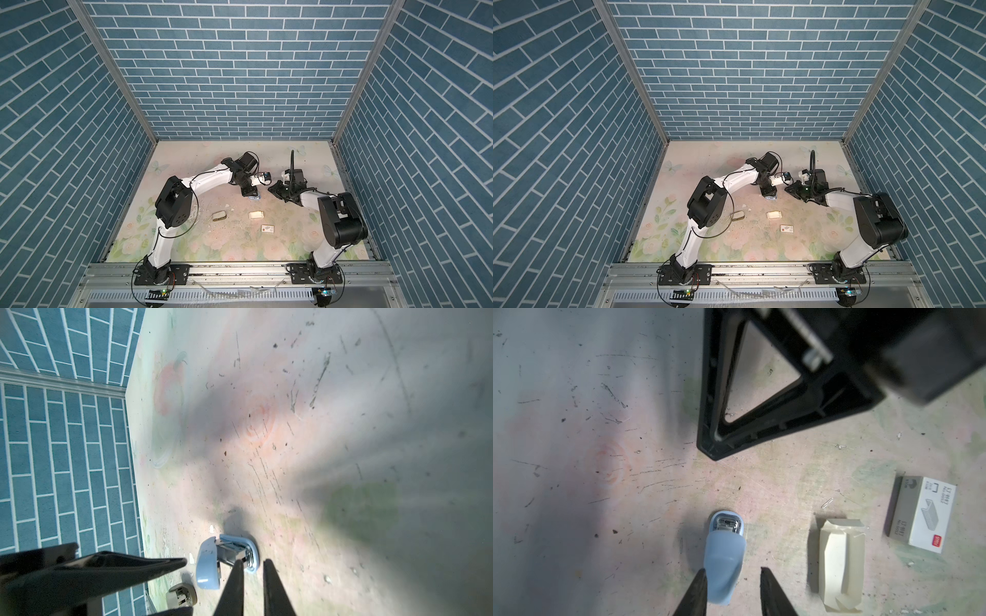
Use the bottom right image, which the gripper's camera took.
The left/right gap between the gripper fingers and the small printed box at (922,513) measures 15.7 cm to the right.
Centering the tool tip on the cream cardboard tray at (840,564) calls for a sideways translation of 9.6 cm to the right.
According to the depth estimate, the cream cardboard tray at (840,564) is 15.3 cm from the camera.
